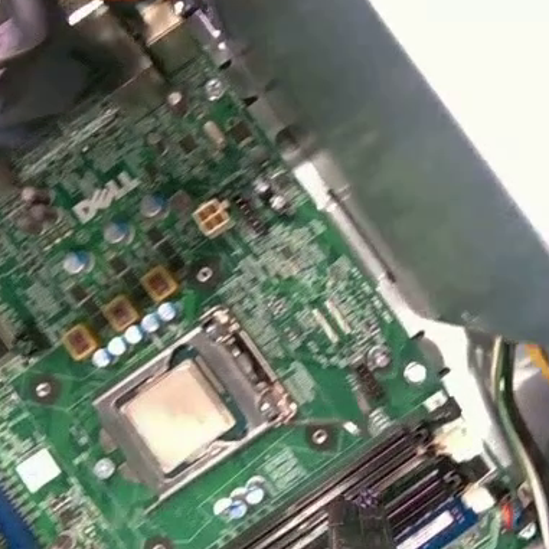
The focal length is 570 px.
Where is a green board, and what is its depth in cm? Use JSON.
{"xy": [284, 271], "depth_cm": 21.7}
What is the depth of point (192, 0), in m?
0.220
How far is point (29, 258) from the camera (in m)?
0.217
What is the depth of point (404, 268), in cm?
19.0
